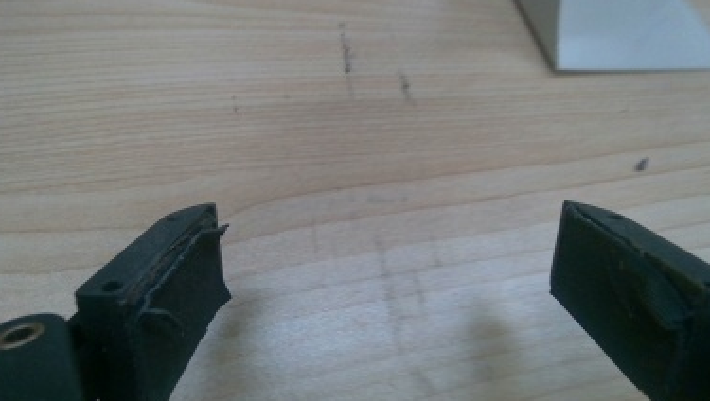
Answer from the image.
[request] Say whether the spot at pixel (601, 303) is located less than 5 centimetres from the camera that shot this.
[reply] no
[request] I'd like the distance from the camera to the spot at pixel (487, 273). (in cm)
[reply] Around 12.4 centimetres.
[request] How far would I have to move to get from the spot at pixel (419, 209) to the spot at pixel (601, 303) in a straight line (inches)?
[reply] It's about 2.4 inches.
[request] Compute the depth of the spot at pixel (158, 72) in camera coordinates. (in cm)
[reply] 15.3 centimetres, roughly.
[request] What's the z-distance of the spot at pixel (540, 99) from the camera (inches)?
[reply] Roughly 6.3 inches from the viewpoint.
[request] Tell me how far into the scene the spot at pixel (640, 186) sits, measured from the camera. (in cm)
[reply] Maybe 14.5 centimetres.
